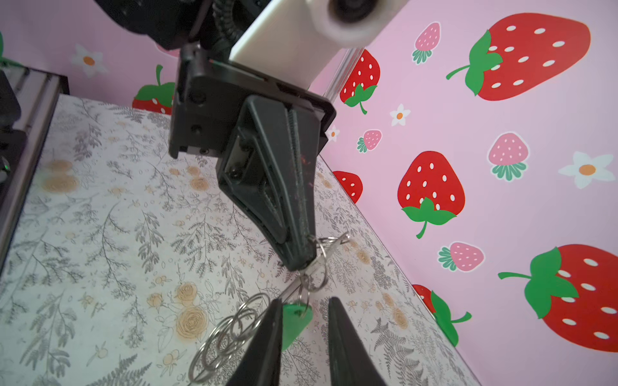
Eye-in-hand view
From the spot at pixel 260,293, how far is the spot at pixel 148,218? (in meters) 0.225m
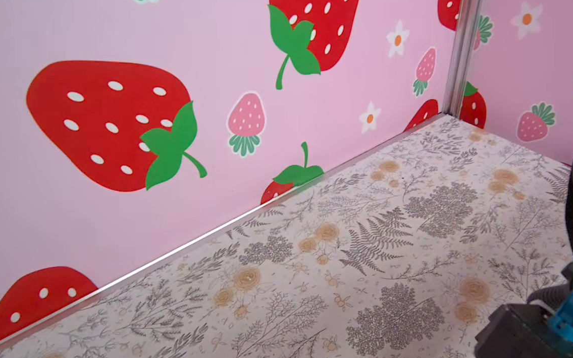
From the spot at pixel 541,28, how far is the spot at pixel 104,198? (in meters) 0.814m
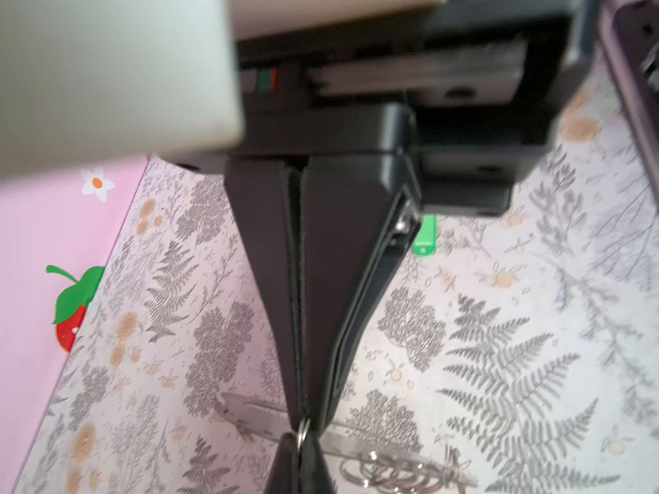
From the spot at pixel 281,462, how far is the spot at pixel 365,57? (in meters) 0.091m
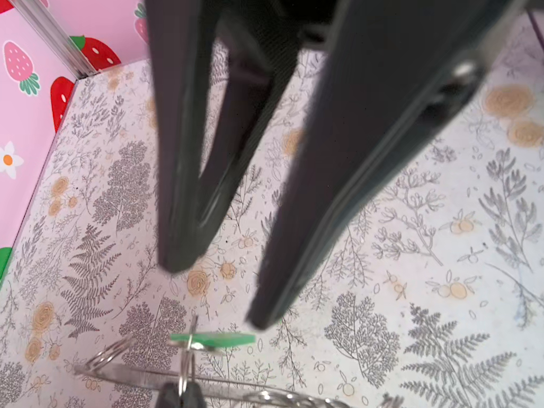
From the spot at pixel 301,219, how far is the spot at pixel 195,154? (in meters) 0.032m
